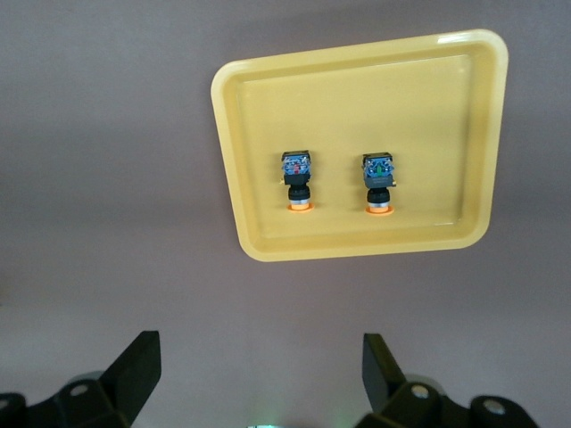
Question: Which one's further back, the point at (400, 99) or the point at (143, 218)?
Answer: point at (143, 218)

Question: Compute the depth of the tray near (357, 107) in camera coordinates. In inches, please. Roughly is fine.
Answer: 17

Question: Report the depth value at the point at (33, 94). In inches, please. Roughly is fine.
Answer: 18

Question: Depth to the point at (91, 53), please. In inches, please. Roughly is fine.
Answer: 17

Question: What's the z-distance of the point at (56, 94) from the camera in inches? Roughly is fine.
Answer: 18

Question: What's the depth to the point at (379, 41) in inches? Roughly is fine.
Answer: 16

